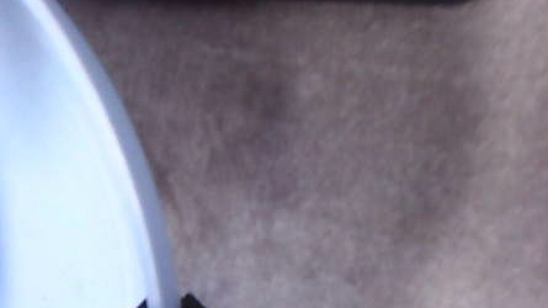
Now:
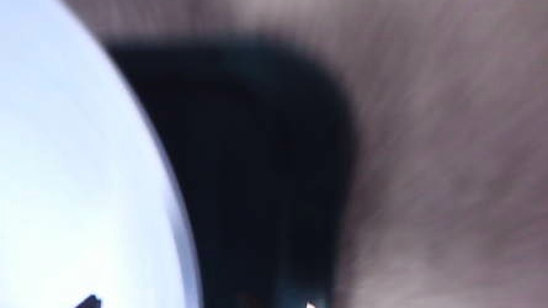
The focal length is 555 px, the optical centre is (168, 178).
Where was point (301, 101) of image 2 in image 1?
out of view
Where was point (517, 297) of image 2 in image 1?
out of view
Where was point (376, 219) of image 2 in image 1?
out of view
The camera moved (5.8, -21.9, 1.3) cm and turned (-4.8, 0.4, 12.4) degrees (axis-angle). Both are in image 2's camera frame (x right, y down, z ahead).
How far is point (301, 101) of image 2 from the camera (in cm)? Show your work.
In image 1: out of view, so can't triangulate
Estimated depth ≈ 13.3 cm
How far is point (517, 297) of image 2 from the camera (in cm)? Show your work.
In image 1: out of view, so can't triangulate
Estimated depth ≈ 11.8 cm
